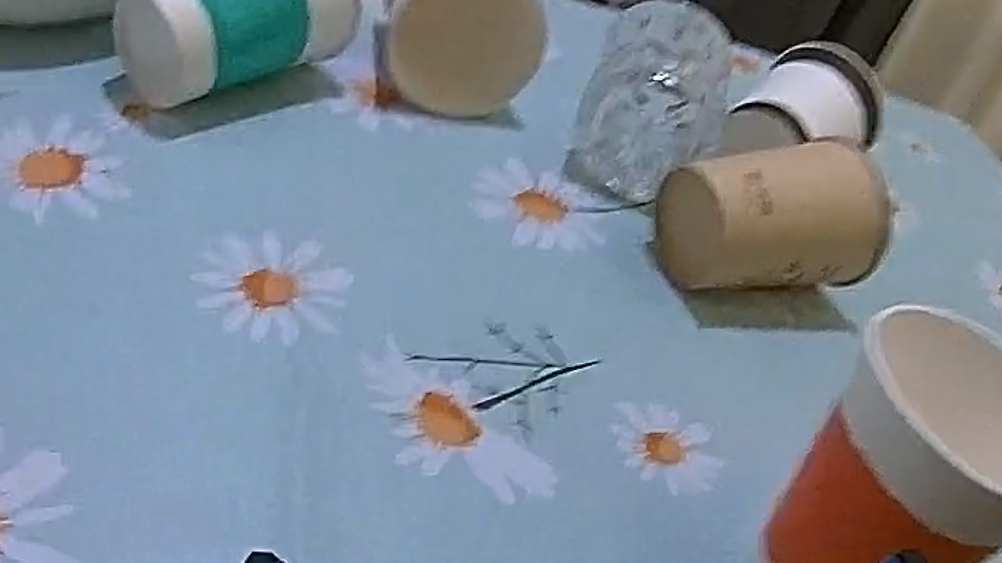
1. If a robot misplaced the orange-banded paper cup at (x=971, y=407) onto the brown paper cup at (x=781, y=215)'s location, which direction in the image fixes it, right or left?
A) right
B) left
A) right
2. Would a gripper nudging the teal-banded cup at (x=265, y=2) straight to the image's vertical midline push it left or right?
A) left
B) right
B) right
3. If a banner gradually covered the image from the top down, which of the teal-banded cup at (x=265, y=2) or the orange-banded paper cup at (x=971, y=407) would be hidden first?
A) the orange-banded paper cup
B) the teal-banded cup
B) the teal-banded cup
4. Does the brown paper cup at (x=781, y=215) appear somewhere other than left of the photo's centre?
A) no
B) yes
B) yes
5. If this photo were printed and then turned round through a half circle, which side would the teal-banded cup at (x=265, y=2) be on, right or left?
A) left
B) right
B) right
6. Which border of the image, right or left, is nearer to the orange-banded paper cup at (x=971, y=407)?
A) left
B) right
B) right
